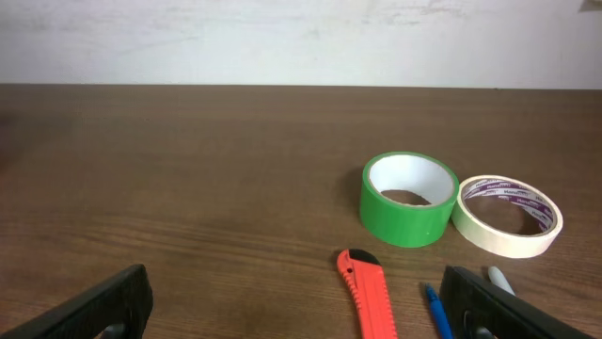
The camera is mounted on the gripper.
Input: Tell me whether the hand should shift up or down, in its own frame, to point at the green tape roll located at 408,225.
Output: The gripper should go down.
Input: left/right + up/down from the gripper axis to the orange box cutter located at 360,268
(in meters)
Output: Shift 0.052 m right and 0.113 m down.
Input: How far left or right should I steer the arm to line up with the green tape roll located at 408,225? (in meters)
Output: Estimate: 0.098 m right.
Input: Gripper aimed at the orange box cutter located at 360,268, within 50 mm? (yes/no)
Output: No
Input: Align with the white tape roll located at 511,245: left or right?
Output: The white tape roll located at 511,245? right.
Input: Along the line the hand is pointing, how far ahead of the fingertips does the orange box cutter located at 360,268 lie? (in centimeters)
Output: Roughly 12.9 cm.
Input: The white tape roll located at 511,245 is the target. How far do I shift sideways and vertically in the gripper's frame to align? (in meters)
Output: It's 0.188 m right and 0.102 m down.
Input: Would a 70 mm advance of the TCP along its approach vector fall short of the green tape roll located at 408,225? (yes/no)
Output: Yes
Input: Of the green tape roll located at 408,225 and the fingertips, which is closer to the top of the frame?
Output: The green tape roll located at 408,225 is nearer the top of the frame than the fingertips.
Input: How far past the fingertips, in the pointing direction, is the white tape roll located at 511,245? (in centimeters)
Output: Approx. 14.6 cm.
